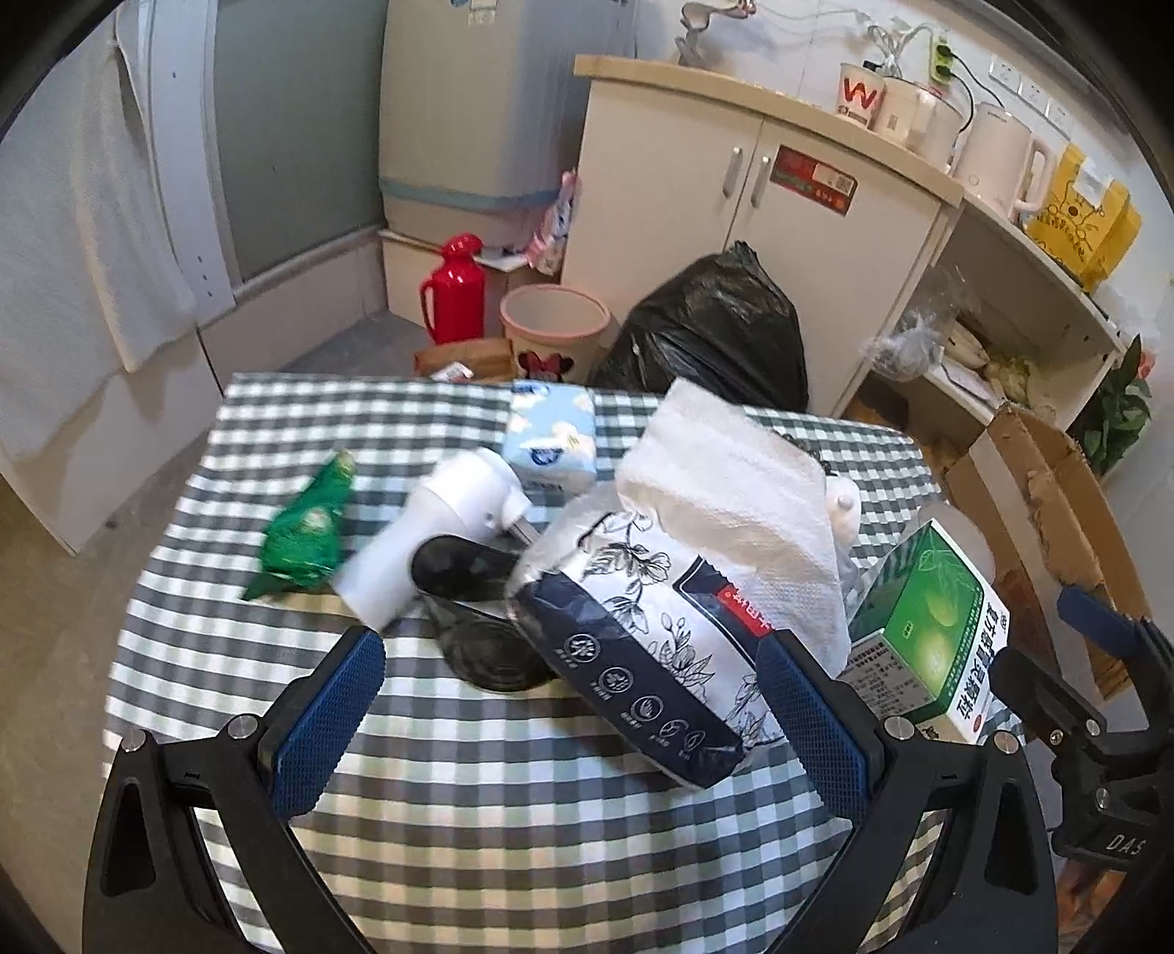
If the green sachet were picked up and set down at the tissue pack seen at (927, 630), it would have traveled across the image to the right.
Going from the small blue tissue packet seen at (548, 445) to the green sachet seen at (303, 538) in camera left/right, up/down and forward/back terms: 109 millimetres to the left, 48 millimetres down and 69 millimetres back.
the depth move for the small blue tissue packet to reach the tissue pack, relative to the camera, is closer
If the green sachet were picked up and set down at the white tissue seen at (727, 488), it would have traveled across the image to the right.
